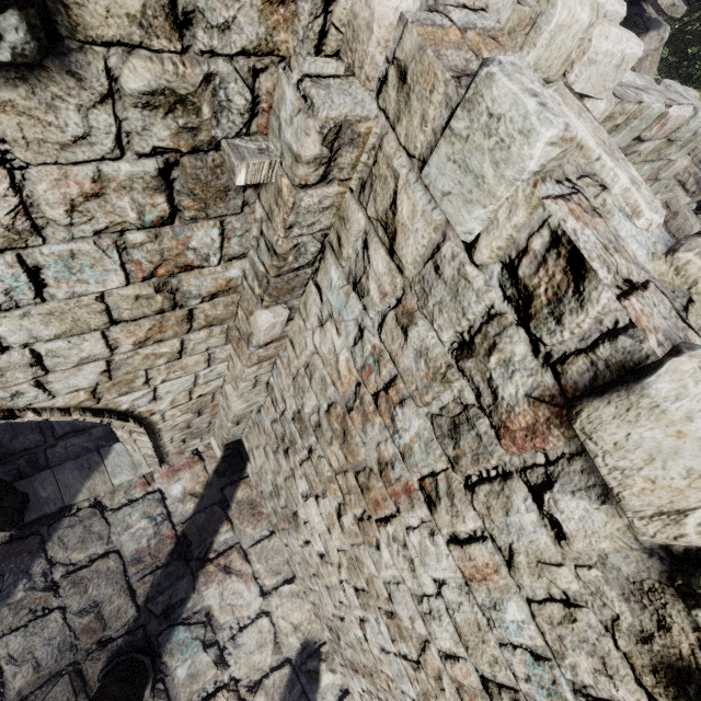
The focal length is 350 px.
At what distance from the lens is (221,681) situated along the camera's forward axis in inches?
214

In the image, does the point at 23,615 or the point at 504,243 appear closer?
the point at 504,243

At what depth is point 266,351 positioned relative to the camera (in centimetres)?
338

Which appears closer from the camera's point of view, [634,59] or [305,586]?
[634,59]

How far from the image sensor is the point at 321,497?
3766 mm

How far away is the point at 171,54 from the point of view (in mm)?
1340

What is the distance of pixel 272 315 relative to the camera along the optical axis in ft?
8.84

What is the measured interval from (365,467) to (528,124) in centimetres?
238

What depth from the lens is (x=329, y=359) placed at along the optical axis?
2.75 metres

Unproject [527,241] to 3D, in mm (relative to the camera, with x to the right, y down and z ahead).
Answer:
(613, -378, 1215)

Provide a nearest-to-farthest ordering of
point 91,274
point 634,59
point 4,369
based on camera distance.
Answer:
point 91,274 → point 4,369 → point 634,59

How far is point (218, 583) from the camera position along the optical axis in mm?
5957

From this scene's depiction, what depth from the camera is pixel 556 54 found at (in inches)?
87.6

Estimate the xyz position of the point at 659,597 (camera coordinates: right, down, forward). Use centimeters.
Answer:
(104, 83, 118)

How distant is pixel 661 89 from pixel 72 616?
1056 cm

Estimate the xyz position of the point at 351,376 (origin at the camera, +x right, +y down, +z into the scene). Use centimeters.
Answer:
(0, 19, 254)

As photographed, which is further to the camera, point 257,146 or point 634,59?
point 634,59

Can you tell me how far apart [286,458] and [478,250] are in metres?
3.71

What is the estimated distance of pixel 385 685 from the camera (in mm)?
3920

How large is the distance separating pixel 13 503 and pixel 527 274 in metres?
7.17

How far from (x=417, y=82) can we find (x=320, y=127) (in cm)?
43

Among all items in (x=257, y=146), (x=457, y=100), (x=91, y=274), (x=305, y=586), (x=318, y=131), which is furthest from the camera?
(x=305, y=586)

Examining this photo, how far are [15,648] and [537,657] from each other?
691 centimetres
